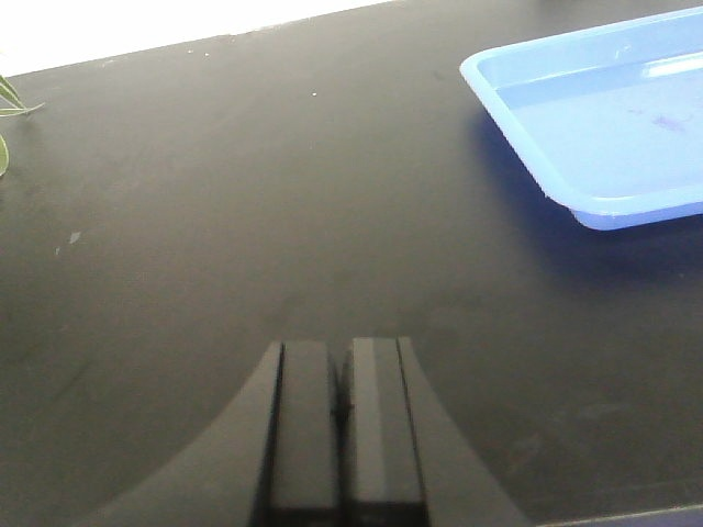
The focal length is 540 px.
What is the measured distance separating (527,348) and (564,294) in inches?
1.62

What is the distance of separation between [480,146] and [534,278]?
147 mm

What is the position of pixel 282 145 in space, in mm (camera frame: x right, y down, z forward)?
(-51, -83, 471)

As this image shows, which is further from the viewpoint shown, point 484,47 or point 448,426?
point 484,47

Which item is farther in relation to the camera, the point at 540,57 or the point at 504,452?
the point at 540,57

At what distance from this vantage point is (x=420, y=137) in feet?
1.431

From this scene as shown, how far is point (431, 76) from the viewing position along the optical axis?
52.9cm

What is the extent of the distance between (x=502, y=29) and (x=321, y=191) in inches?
13.38

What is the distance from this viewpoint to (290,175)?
428 millimetres

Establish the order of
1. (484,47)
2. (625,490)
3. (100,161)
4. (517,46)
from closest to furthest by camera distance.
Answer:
(625,490) < (517,46) < (100,161) < (484,47)

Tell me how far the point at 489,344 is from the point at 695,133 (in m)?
0.237

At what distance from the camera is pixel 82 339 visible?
32.0cm

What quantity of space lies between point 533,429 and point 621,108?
29.4cm

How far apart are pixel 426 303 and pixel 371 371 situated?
199mm

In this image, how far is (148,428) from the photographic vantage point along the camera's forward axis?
0.261m

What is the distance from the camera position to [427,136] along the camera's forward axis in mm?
435

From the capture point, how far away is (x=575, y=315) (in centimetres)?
26.7

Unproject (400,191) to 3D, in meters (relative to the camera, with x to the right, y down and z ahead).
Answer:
(0.042, -0.034, 0.381)

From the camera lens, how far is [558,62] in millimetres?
471

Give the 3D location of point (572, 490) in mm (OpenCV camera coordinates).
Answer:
(87, 94, 204)

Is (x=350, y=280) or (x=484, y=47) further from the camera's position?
(x=484, y=47)

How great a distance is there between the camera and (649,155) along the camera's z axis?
0.361 meters

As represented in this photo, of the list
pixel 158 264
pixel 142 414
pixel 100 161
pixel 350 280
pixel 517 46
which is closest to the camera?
pixel 142 414
